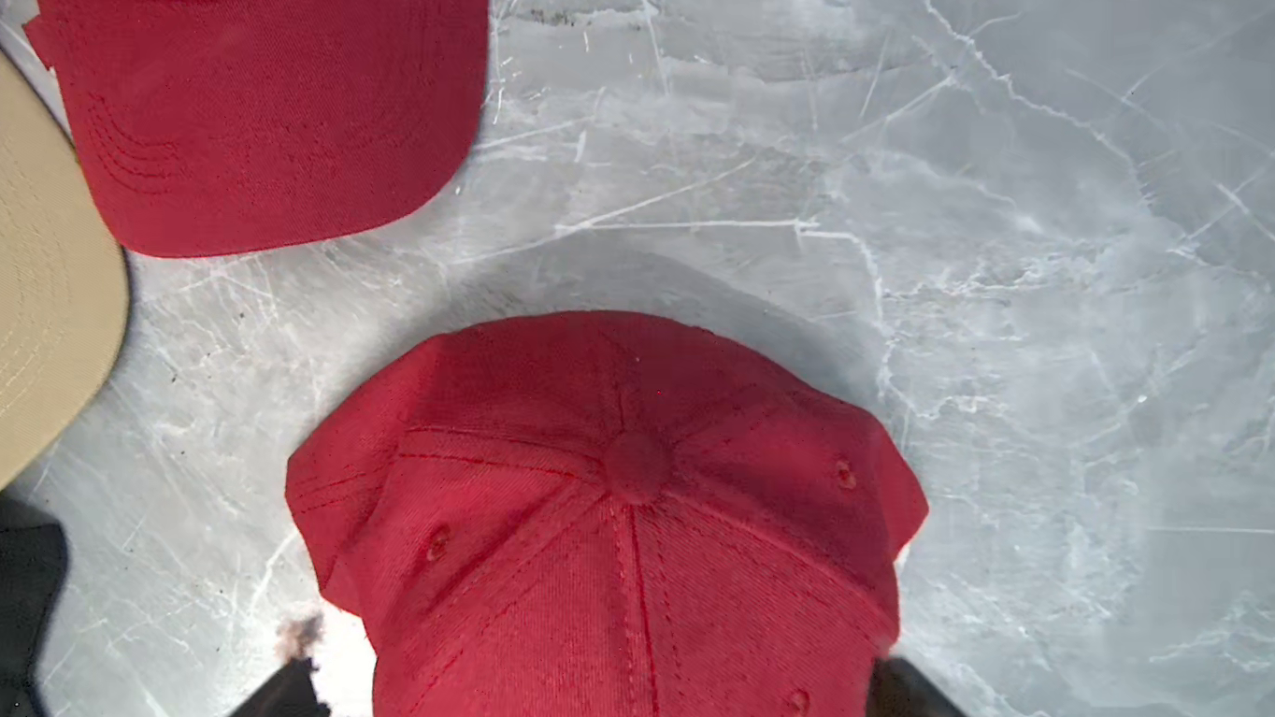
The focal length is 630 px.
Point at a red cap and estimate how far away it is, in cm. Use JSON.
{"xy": [608, 528], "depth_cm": 15.0}
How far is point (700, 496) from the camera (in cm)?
15.5
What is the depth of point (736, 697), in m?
0.147
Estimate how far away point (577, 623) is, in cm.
14.7
